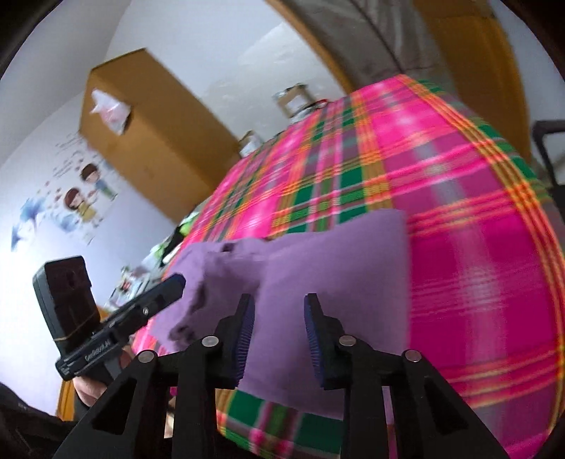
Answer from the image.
**Does the spot at (133,113) sit beyond the 500 millimeters mark from the camera?
[A] Yes
[B] No**
[A]

**Does the spot at (189,192) sit beyond the 4000 millimeters mark from the camera?
[A] Yes
[B] No**
[B]

**Does the spot at (153,354) sit beyond the 40 millimeters mark from the camera?
[A] No
[B] Yes**
[B]

**Does the spot at (163,189) sit beyond the 3600 millimeters mark from the camera?
[A] No
[B] Yes**
[A]

**Does the spot at (187,119) sit beyond the 800 millimeters mark from the camera?
[A] Yes
[B] No**
[A]

